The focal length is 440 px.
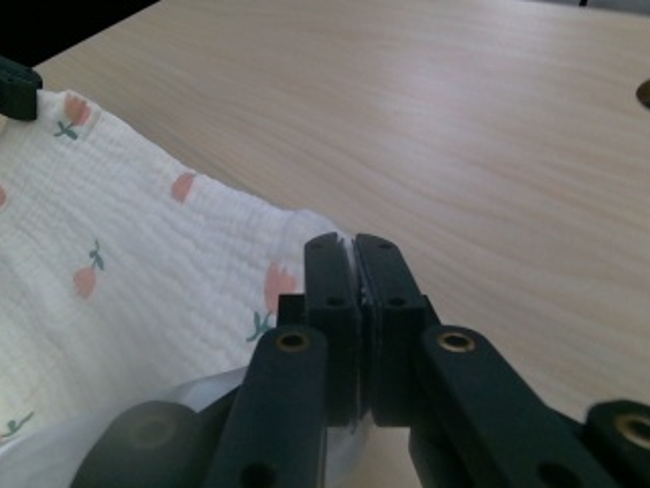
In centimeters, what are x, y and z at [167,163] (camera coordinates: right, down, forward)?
(-8.3, -4.2, 22.8)

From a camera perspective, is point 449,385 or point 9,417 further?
point 9,417

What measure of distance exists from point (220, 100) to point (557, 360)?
0.30m

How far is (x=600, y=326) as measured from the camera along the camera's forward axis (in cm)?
17.9

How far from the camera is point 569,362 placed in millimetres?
172

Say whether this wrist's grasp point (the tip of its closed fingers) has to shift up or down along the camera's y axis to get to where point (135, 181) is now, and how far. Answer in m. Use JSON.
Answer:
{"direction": "up", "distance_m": 0.039}

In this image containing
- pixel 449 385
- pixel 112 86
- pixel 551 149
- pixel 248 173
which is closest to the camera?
pixel 449 385

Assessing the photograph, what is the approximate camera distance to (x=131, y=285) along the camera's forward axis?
0.686 feet

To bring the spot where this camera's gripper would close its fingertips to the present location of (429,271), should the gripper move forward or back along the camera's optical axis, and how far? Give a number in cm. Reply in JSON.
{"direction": "forward", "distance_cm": 9.8}

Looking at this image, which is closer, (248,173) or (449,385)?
(449,385)

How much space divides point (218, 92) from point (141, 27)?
0.744 ft

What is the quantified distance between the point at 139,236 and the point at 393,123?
0.568ft

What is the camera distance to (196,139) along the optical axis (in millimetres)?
323

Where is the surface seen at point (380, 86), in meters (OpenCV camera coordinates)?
(0.040, -0.114, 0.322)

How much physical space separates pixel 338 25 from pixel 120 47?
0.25 metres

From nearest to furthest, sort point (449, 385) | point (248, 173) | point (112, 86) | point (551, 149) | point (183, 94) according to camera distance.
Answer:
point (449, 385) < point (551, 149) < point (248, 173) < point (183, 94) < point (112, 86)

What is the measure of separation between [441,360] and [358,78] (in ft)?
1.00

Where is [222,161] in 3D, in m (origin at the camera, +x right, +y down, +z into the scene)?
(-0.070, -0.056, 0.298)

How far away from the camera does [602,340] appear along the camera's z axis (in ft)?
0.57

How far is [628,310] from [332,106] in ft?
0.72

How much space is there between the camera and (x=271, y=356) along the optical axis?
0.218 ft

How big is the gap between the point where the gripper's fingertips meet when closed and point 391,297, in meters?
0.03

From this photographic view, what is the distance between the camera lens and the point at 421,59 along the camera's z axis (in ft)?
1.10

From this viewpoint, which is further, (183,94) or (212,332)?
(183,94)

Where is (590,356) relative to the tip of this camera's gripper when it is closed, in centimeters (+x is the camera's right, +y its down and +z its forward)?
(9.7, 3.7, 6.0)

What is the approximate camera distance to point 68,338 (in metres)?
0.21

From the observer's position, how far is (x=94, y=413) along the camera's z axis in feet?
0.61
